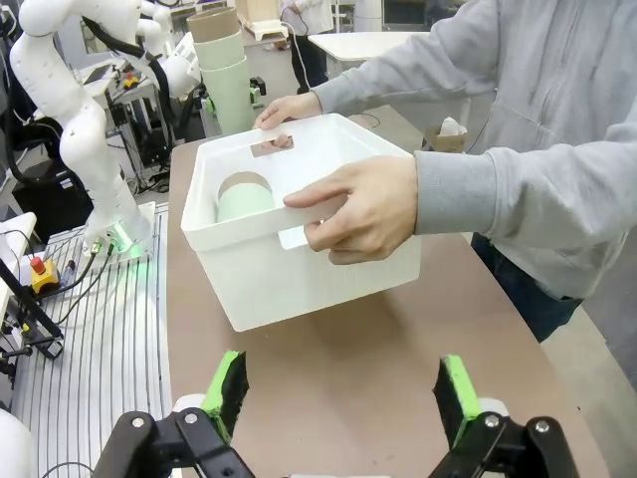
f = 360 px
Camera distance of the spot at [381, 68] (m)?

around 0.609 m

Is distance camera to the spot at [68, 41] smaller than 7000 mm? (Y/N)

Y

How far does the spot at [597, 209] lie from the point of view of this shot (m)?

around 0.298 m

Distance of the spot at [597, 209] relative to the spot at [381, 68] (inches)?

around 18.4 in

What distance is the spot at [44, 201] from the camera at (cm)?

around 185.6 cm

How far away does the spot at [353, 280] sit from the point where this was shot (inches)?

around 17.3 in

